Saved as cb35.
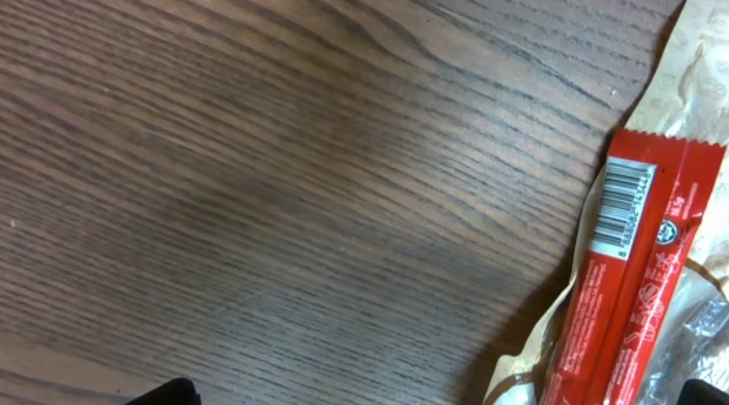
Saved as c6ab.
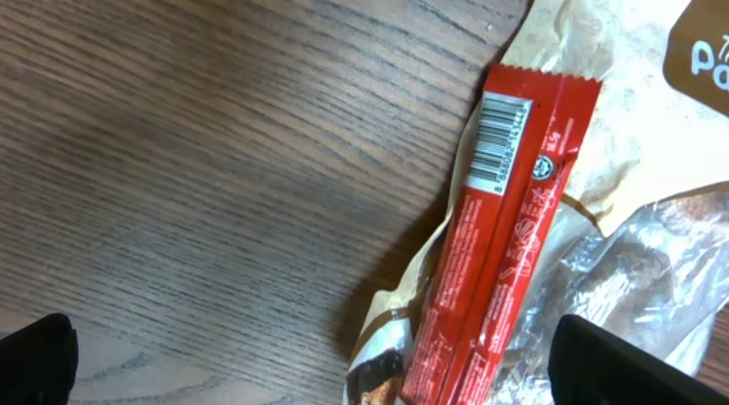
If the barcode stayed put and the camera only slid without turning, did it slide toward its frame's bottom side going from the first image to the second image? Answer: yes
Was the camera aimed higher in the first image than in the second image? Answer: yes
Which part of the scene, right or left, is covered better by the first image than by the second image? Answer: left
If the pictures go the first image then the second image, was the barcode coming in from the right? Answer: yes
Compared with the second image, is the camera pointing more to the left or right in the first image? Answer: left
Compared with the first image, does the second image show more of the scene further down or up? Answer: down
